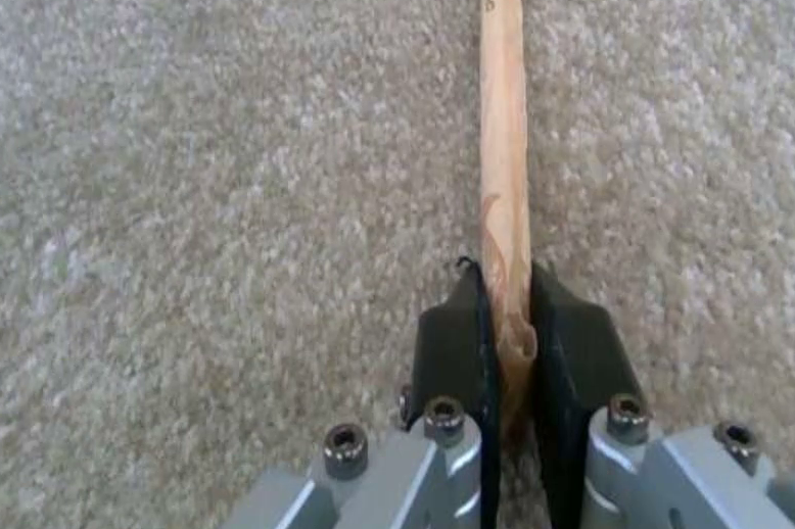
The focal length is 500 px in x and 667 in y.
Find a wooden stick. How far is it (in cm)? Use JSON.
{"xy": [506, 250], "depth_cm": 11.9}
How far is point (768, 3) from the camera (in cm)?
18.0
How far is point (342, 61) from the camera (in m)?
0.18
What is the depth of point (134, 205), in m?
0.15
